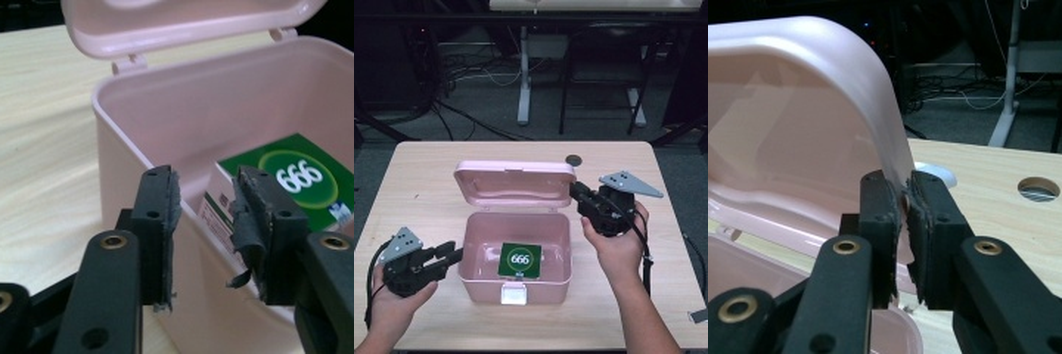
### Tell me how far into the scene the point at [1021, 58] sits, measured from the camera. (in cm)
151.0 cm

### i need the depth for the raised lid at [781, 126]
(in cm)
17.8 cm

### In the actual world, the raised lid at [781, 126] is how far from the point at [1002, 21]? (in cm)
172.6 cm

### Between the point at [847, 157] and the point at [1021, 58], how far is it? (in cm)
158.6 cm

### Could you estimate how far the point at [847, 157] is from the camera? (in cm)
16.9 cm

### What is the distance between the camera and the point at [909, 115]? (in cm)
190.9 cm

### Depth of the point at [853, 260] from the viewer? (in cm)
6.7 cm

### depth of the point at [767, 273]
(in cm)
24.4 cm

